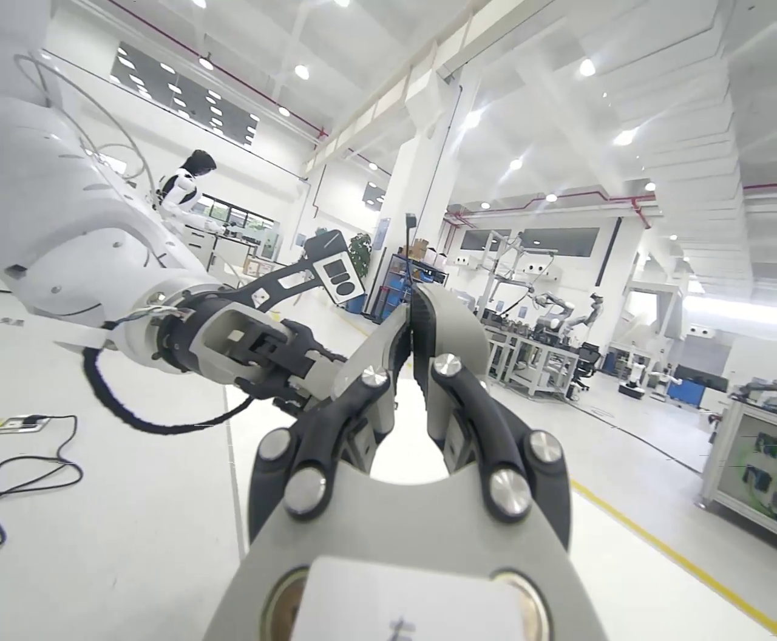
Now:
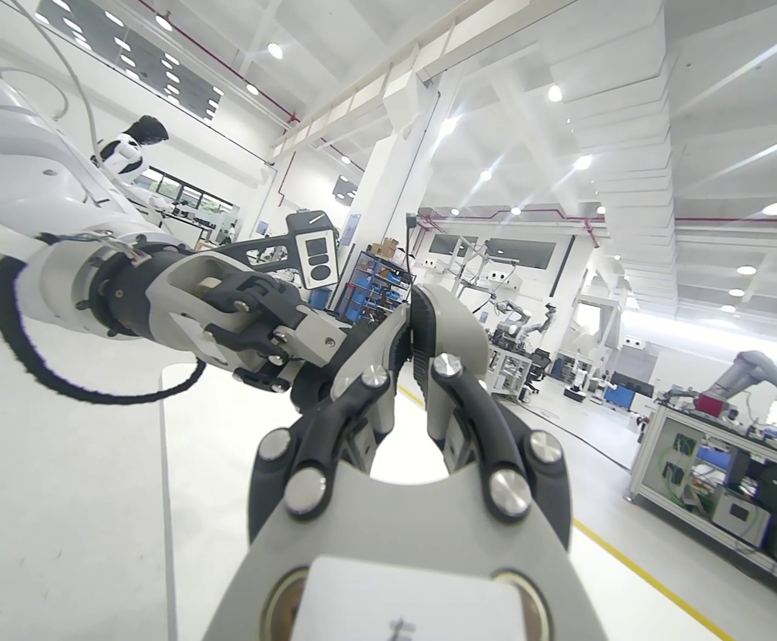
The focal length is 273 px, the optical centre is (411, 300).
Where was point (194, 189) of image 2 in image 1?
[240, 210]
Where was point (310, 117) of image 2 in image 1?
[337, 130]
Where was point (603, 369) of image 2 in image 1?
[664, 362]
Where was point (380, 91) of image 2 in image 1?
[402, 94]
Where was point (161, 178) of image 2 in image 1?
[213, 203]
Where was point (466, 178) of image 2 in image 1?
[495, 170]
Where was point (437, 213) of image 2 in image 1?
[467, 209]
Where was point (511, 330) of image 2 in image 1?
[553, 324]
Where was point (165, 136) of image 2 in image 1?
[213, 165]
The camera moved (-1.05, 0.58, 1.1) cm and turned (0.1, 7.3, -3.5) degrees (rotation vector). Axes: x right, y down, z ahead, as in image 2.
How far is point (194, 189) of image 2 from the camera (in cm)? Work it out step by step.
In image 1: (240, 210)
Lens distortion: small
With the camera's turn undone = (240, 210) rotated by (-0.1, -7.3, 3.5) degrees = (194, 190)
Disparity in y = 190 − 189 = 1 px, too small to triangulate
Estimated depth ≈ 654.9 cm
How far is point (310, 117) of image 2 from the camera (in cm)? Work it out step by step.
In image 1: (337, 130)
Lens distortion: small
With the camera's turn undone = (337, 130) rotated by (-0.1, -7.3, 3.5) degrees = (309, 118)
Disparity in x = 309 − 310 = -1 px, too small to triangulate
Estimated depth ≈ 677.2 cm
